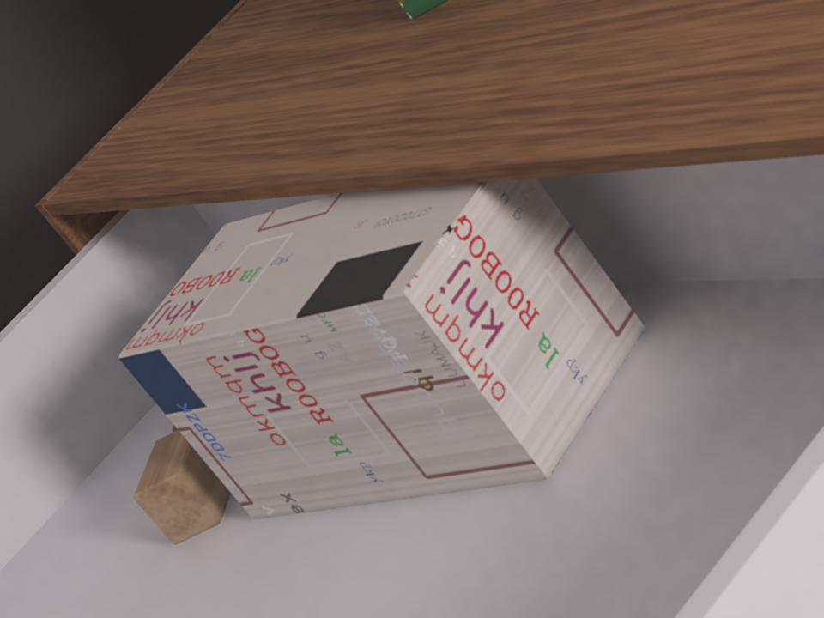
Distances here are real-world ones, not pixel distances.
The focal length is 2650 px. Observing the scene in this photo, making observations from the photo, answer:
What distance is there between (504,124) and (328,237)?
0.227 ft

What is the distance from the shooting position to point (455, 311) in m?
0.719

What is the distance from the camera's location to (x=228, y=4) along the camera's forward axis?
3.833 feet

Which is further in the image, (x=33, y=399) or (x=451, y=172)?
(x=33, y=399)

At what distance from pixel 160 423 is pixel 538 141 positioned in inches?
10.80

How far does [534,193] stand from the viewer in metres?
0.747

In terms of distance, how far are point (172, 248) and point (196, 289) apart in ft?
0.521

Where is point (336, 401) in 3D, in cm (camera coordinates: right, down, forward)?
(-2.2, 2.6, 76.0)

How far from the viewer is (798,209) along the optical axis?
71.4cm

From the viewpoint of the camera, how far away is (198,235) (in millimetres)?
969

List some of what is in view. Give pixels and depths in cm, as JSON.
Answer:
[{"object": "box", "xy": [386, 346], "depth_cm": 72.9}]

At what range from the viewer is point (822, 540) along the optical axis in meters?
0.541

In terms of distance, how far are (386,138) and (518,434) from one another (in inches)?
4.28

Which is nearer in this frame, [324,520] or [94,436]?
[324,520]

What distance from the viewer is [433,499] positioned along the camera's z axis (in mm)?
768

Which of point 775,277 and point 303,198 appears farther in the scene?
point 303,198

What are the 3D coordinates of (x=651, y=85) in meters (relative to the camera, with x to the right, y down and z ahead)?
(0.063, -0.059, 0.694)

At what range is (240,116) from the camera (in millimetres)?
889
